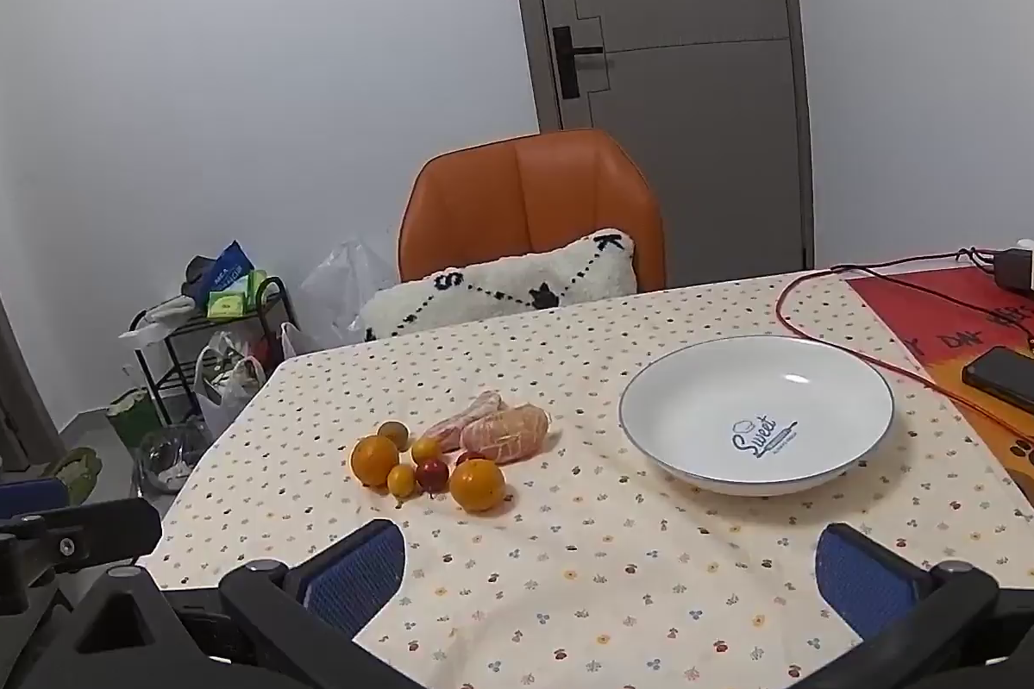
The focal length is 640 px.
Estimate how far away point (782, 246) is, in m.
2.20
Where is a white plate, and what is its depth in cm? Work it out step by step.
Position in the image: (740, 416)
Edge pixels: (619, 415), (893, 415)
Size in pixels = 893 − 619 = 274 px
Real size ≈ 20.4 cm
Distance = focal length × real size / size in pixels = 640 × 20.4 / 274 = 47.6 cm
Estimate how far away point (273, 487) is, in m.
0.51
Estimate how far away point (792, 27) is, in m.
1.84
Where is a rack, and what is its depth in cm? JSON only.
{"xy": [174, 381], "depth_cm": 210.8}
